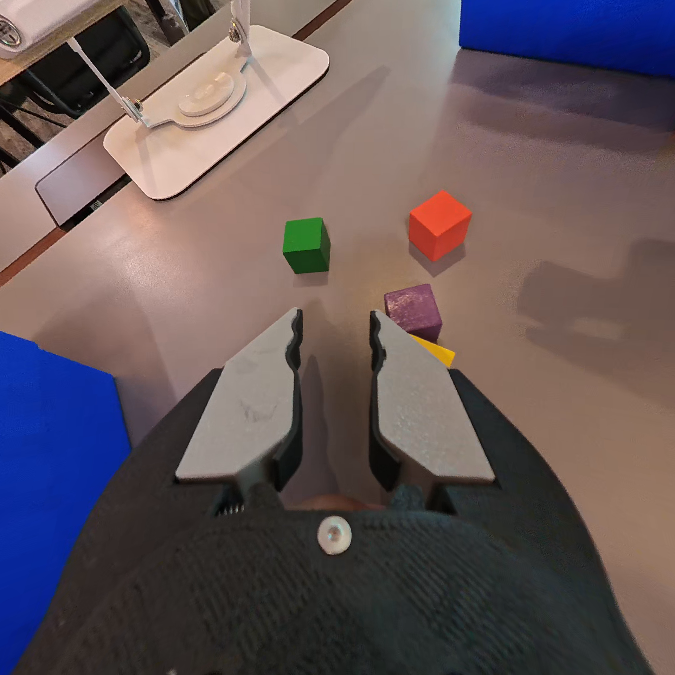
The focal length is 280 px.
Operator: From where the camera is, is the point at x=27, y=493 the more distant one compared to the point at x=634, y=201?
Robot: No.
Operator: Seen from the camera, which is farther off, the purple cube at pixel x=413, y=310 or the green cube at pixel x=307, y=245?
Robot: The green cube.
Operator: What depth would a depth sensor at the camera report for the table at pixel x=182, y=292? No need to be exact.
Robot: Approx. 220 mm.
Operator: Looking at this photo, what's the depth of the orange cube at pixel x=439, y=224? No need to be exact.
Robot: Approx. 162 mm.
